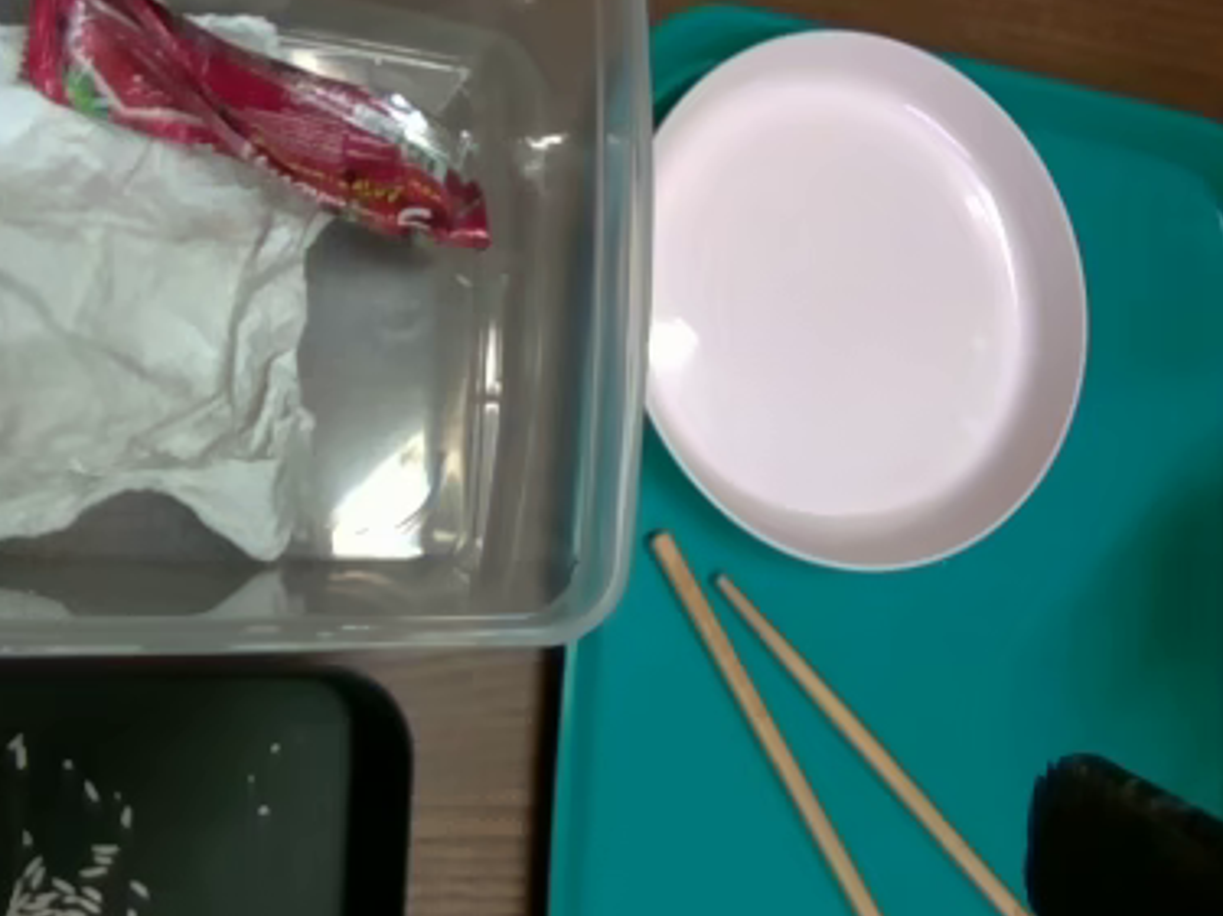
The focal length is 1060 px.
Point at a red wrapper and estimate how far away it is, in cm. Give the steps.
Position in the image: (122, 60)
Edge pixels: (33, 4), (488, 231)
Size in pixels = √((488 − 33)² + (231 − 4)²) = 508 px
True size ≈ 13.2 cm
Distance from the camera = focal length × true size ÷ size in pixels = 1060 × 13.2 ÷ 508 = 27.5 cm
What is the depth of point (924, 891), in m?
0.376
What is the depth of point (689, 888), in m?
0.350
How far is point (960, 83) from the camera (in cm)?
38.2
